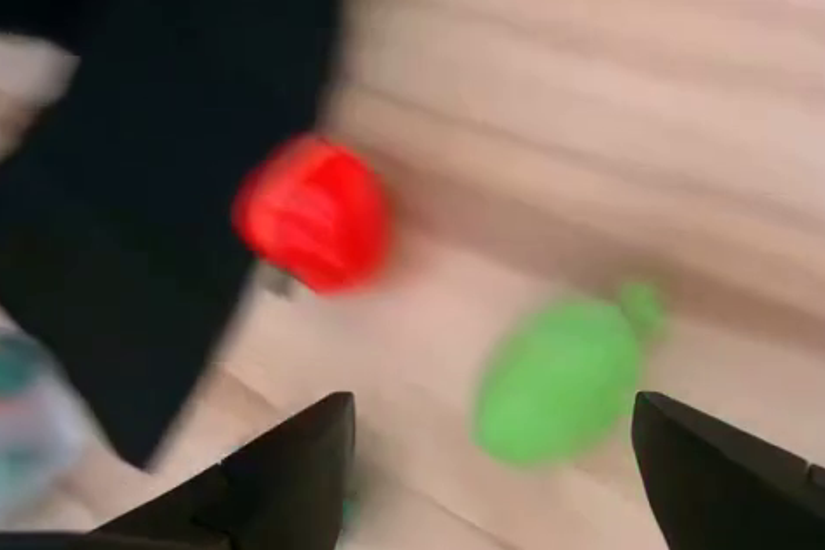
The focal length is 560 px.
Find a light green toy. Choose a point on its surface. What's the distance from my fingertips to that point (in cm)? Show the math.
Where the fingertips would meet: pixel (505, 412), depth ≈ 10.9 cm
Light green toy: pixel (561, 378), depth ≈ 18.8 cm
Ahead = object depth − fingertip depth = 18.8 − 10.9 = 7.9 cm
Right of the fingertips ≈ 2.6 cm
Down from the fingertips ≈ 0.2 cm
Total distance = √(ahead² + right² + down²) = √(7.9² + 2.6² + 0.2²) = 8.3 cm
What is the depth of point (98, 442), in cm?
35.8
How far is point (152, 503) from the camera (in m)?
0.063
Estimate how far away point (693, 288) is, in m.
0.204
